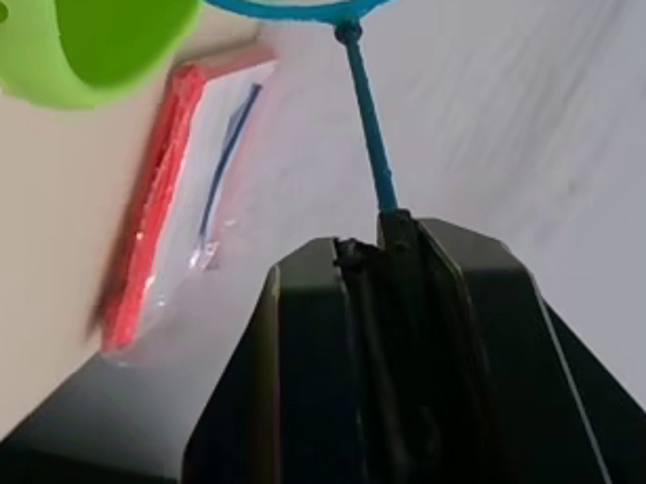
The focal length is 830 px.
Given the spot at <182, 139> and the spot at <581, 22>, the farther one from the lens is the spot at <581, 22>.
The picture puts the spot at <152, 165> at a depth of 53.0 cm.
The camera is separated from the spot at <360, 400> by 6.4 cm.
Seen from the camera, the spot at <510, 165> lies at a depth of 70.6 cm.
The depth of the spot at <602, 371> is 6.9 cm.
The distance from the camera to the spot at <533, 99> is 69.3 cm.
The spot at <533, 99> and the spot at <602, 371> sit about 65.5 cm from each other.
